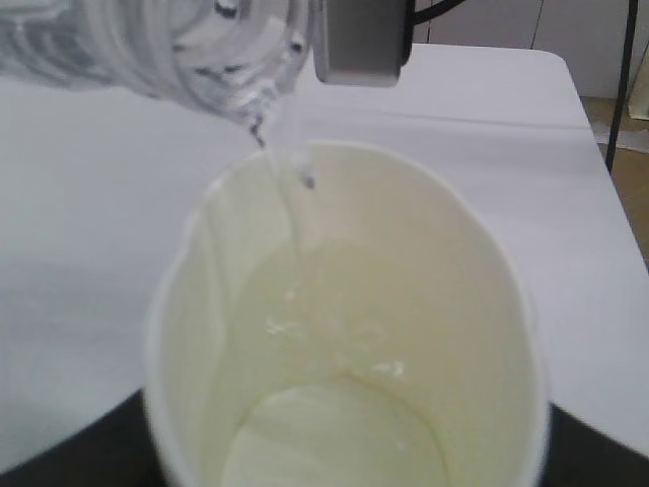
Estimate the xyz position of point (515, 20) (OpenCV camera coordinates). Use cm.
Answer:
(63.7, -68.7, 167.8)

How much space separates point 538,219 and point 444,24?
61.34 inches

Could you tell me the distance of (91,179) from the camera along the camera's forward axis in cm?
34.8

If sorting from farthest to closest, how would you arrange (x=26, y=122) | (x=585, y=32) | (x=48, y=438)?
1. (x=585, y=32)
2. (x=26, y=122)
3. (x=48, y=438)

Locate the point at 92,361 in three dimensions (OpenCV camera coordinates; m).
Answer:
(-0.106, 0.061, 0.230)

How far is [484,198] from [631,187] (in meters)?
1.378

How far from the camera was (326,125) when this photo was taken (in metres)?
0.406

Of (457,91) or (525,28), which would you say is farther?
(525,28)

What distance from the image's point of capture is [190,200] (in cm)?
32.7

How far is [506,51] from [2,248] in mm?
488

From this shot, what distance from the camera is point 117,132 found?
399 millimetres

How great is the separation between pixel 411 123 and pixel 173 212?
20.4cm

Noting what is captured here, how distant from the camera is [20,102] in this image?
44.4 cm

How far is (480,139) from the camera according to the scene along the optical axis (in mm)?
386

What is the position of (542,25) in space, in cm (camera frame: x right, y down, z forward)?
(72.9, -67.4, 168.9)

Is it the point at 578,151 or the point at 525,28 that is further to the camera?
the point at 525,28

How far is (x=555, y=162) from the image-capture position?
0.360 m

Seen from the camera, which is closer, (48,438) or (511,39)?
(48,438)

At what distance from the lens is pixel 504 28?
169.5 cm

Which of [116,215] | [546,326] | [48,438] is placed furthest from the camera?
[116,215]

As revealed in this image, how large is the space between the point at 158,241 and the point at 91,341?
73mm

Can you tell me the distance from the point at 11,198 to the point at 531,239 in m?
0.329

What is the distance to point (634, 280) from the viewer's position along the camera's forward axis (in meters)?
0.268
